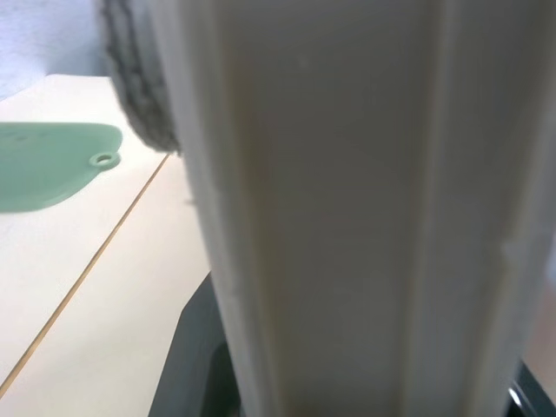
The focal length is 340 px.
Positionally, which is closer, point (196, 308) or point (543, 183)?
point (543, 183)

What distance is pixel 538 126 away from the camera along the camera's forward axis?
4.4 centimetres

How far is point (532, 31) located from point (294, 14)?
0.028m

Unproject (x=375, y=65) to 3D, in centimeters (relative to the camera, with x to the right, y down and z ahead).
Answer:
(1.2, -1.7, 4.1)

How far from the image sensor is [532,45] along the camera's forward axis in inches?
1.58

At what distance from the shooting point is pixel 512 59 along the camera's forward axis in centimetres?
4.1

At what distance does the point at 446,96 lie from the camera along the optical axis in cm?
4.2

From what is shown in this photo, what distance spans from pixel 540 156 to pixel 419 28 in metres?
0.024

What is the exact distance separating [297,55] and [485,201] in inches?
1.27

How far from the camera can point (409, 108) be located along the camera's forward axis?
0.043 meters

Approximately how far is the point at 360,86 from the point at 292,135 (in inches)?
0.40

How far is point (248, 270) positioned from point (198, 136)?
0.069 feet

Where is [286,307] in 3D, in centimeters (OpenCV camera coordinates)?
(0.1, 1.6, 5.5)

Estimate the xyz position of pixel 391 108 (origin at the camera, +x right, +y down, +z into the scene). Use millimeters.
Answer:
(14, -13, 43)

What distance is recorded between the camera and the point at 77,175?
1.351 feet

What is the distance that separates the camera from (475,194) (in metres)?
0.047

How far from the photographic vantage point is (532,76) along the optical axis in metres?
0.041

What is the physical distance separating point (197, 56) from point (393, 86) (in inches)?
0.97

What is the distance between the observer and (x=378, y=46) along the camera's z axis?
41 millimetres

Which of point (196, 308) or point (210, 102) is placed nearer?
point (210, 102)
